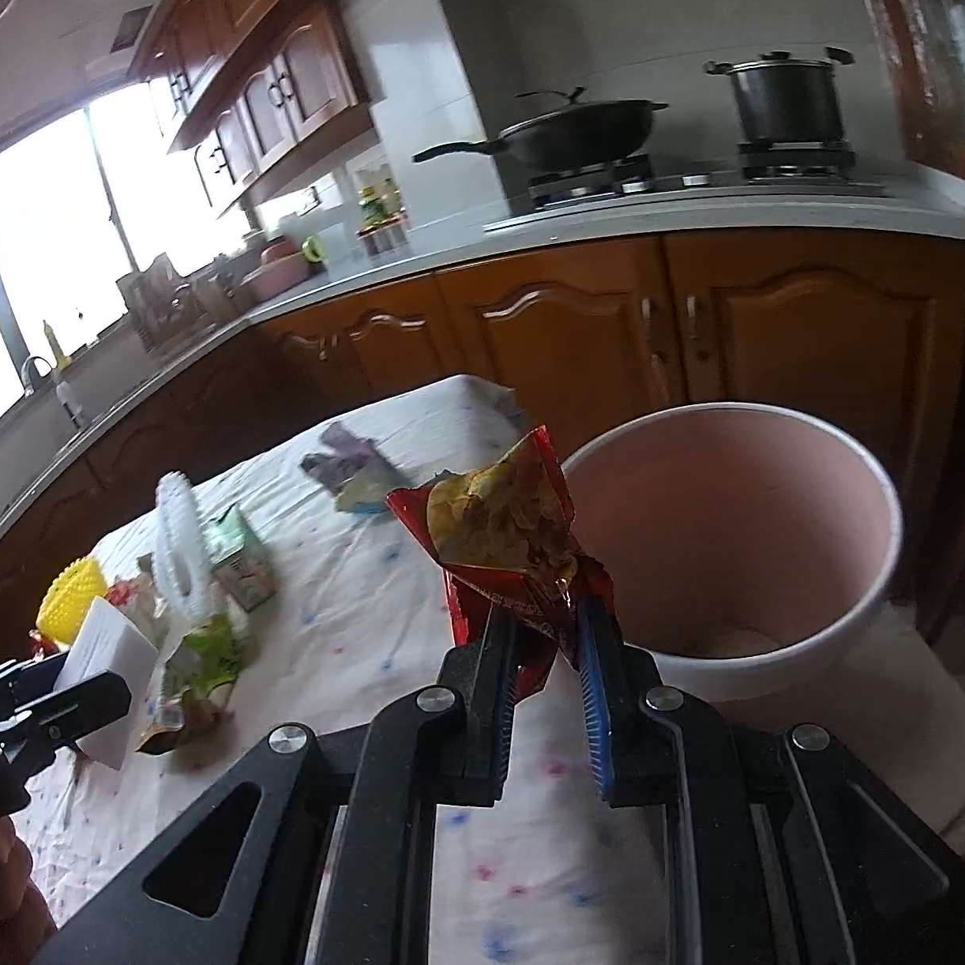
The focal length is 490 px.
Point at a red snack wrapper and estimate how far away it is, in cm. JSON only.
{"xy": [494, 528], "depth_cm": 11.2}
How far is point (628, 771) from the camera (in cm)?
6.6
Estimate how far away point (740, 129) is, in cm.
81.7
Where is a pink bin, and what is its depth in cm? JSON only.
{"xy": [745, 531], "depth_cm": 34.8}
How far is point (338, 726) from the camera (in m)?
0.21
